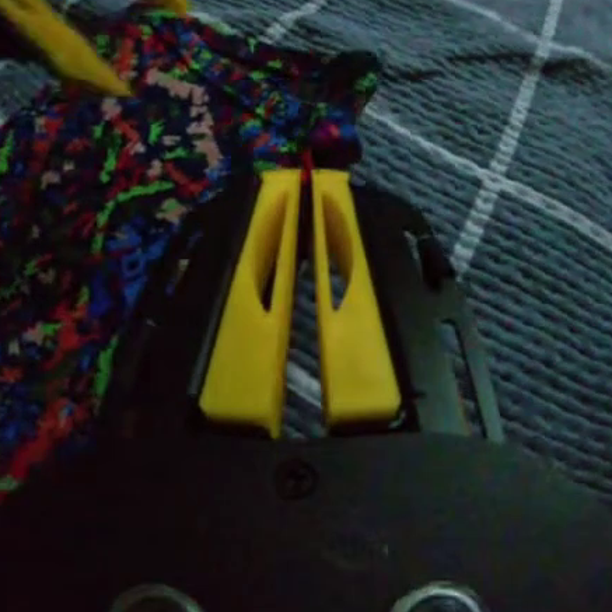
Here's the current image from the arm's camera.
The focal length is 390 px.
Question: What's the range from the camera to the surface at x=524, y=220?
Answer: ~20.1 cm

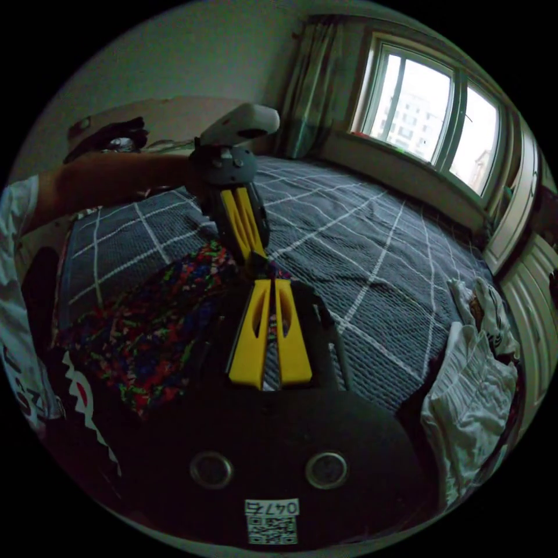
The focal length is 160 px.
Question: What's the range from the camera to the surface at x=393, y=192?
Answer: ~108.8 cm

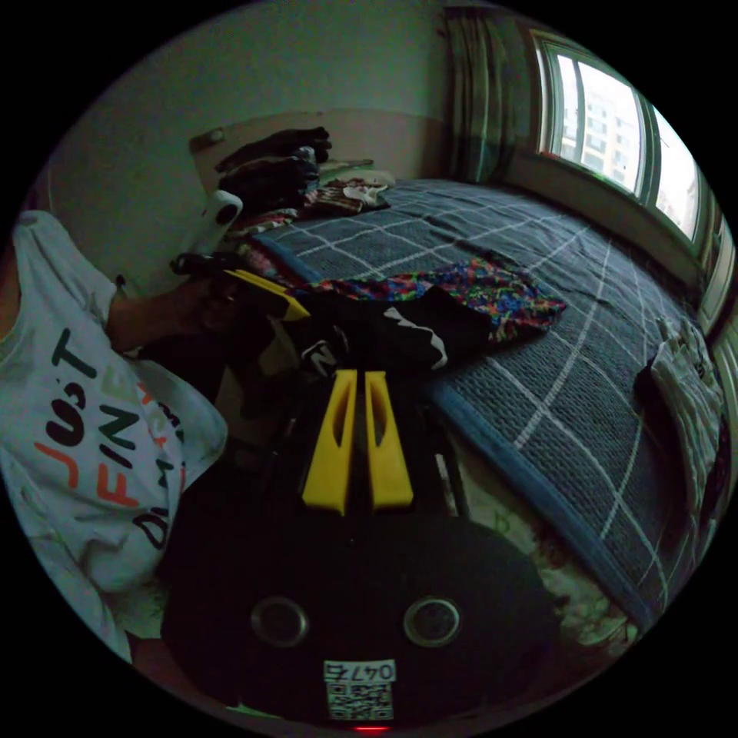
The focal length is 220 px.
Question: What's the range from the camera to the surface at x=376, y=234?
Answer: ~49.4 cm

